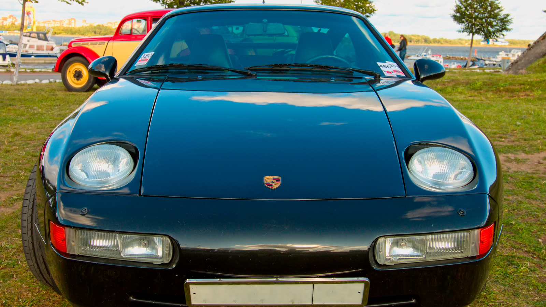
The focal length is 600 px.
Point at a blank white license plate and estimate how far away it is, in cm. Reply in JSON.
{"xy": [277, 291], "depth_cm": 181.1}
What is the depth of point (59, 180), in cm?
194.3
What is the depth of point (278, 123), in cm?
210.7
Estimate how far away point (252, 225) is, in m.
1.81
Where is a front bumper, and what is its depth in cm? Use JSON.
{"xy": [267, 245], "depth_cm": 179.3}
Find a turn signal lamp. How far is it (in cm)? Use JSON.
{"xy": [111, 245], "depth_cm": 182.9}
